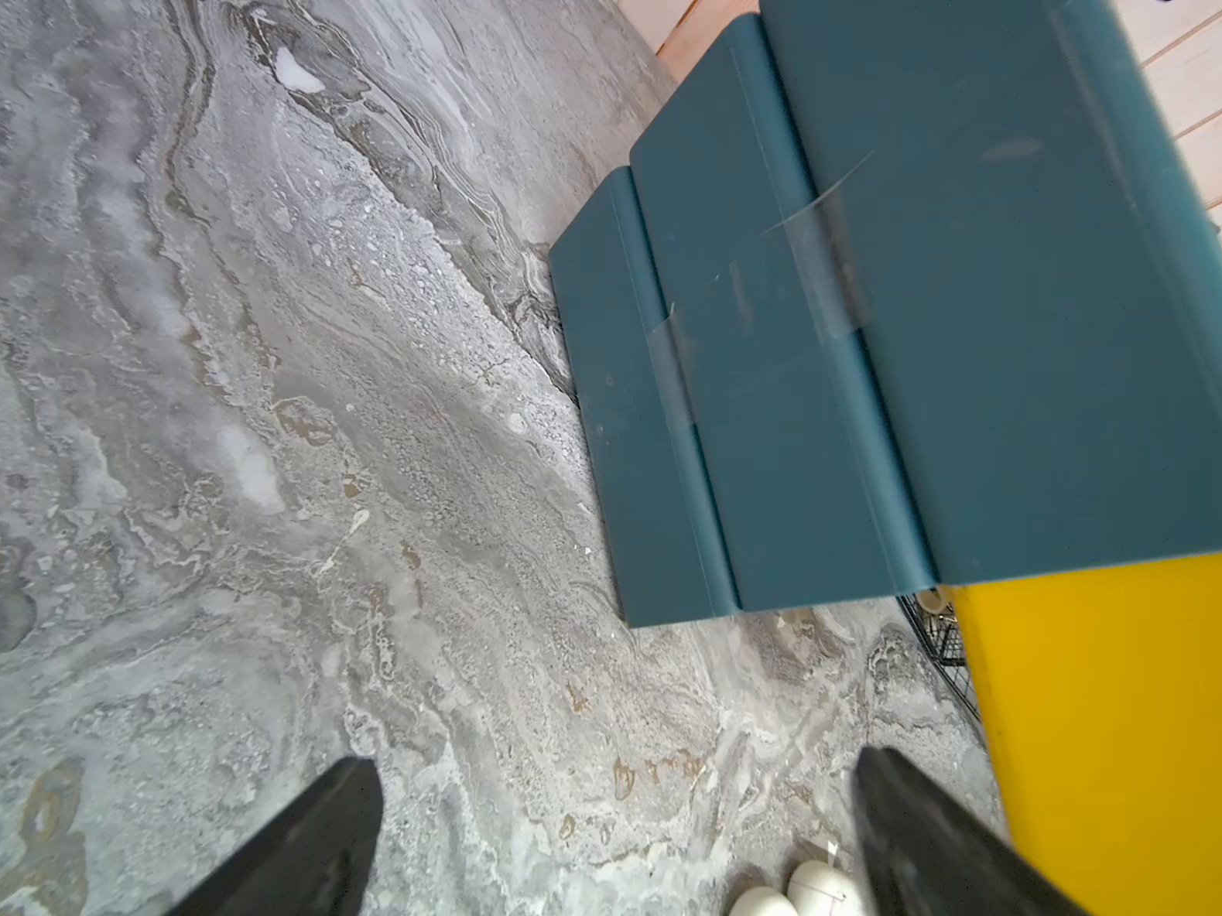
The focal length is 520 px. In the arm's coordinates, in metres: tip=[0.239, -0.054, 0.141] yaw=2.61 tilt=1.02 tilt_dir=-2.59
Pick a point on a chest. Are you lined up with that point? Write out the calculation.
Chest: at (891, 338)
Spot straight below the gripper: (403, 735)
Error right in the picture ~ 0.076 m
Error up in the picture ~ 0.103 m
Picture right, in the arm's axes = (cos(yaw), sin(yaw)) = (cos(2.61), sin(2.61)) = (-0.862, 0.507)
Picture up, in the arm's axes = (-sin(yaw), cos(yaw)) = (-0.507, -0.862)
Move = error right * picture right + error up * picture up = 0.076 * (-0.862, 0.507) + 0.103 * (-0.507, -0.862) = (-0.118, -0.050) m
Target = tip + move = (0.239, -0.054) + (-0.118, -0.050) = (0.121, -0.104) m
Distance to move = sqrt((-0.118)**2 + (-0.050)**2) = 0.128 m
Lined up (within 0.02 m)? 0.128 >= 0.02, so no
